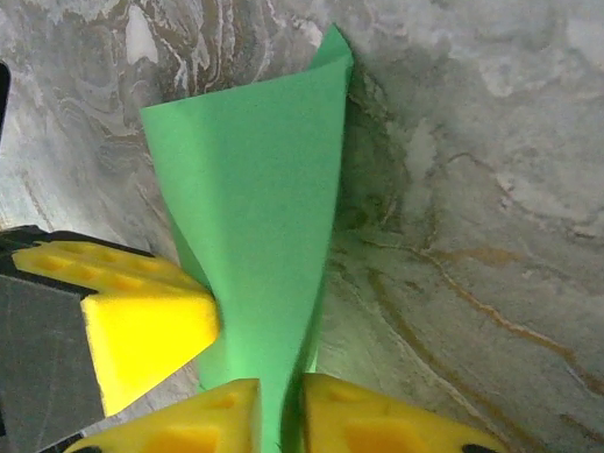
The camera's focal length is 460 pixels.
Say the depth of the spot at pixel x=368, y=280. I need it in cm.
9.5 centimeters
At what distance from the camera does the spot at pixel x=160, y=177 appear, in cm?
14.7 centimeters
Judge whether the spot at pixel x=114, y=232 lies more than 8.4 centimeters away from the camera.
yes
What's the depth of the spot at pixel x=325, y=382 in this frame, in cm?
8.6 centimeters
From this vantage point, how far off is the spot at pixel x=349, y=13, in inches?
3.2 inches
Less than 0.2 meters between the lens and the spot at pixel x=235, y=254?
yes
